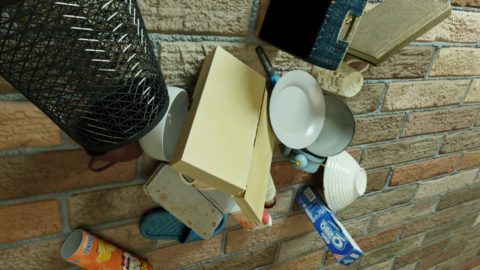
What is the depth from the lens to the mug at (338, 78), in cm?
78.5
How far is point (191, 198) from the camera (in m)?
0.733
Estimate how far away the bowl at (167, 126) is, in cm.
62.6
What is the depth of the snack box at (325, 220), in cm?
91.4
